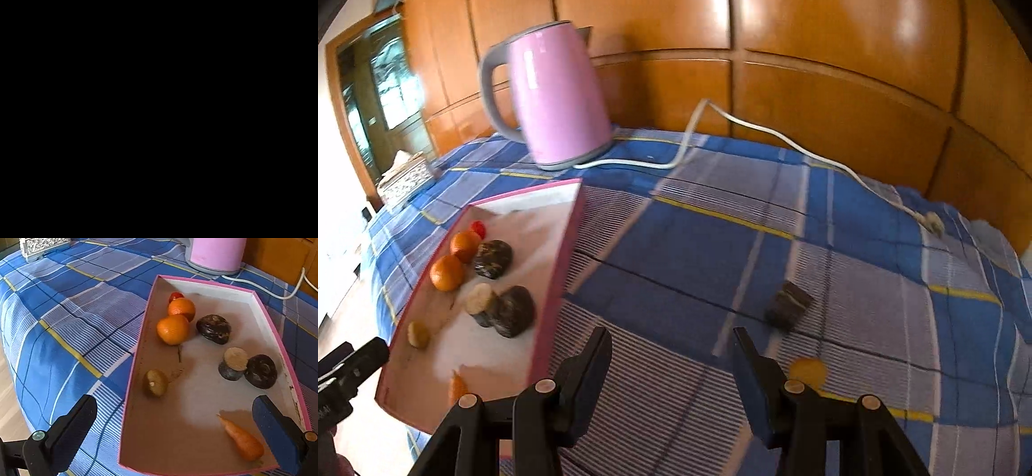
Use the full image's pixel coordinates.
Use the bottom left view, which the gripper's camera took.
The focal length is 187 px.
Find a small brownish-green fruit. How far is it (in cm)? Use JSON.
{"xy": [155, 383], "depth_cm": 17.7}
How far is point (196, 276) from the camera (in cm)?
40.2
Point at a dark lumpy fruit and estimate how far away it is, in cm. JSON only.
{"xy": [212, 329], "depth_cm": 24.4}
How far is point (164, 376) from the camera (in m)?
0.185
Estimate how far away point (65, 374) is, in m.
0.200
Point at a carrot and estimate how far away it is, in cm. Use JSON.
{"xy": [242, 439], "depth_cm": 14.9}
